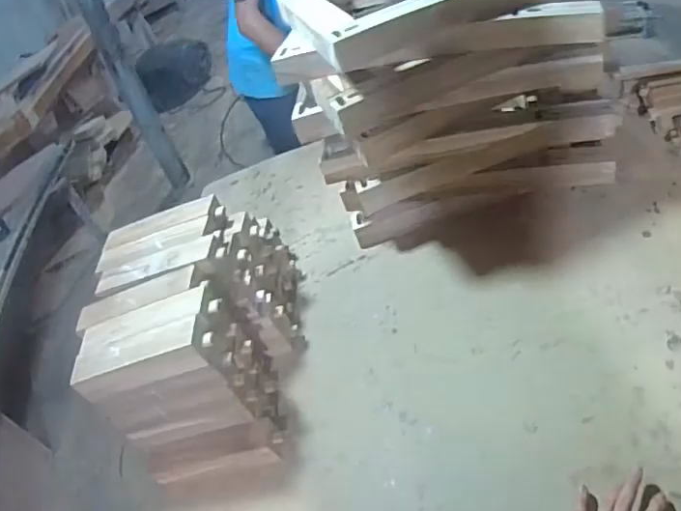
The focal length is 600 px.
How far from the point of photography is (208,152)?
117.49 inches

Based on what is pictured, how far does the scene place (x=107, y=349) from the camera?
0.741 metres

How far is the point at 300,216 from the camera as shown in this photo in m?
1.114

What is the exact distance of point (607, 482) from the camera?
601mm

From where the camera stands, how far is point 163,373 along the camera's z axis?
72.2cm

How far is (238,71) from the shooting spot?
1664 mm

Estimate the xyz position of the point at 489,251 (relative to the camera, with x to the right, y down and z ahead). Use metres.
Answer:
(0.230, -0.007, 0.902)

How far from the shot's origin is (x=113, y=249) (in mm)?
880

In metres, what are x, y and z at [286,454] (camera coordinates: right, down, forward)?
(-0.085, 0.263, 0.790)

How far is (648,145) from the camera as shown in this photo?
3.170 ft

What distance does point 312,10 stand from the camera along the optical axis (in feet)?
2.576

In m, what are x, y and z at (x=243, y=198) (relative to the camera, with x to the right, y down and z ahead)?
(-0.213, -0.123, 1.263)
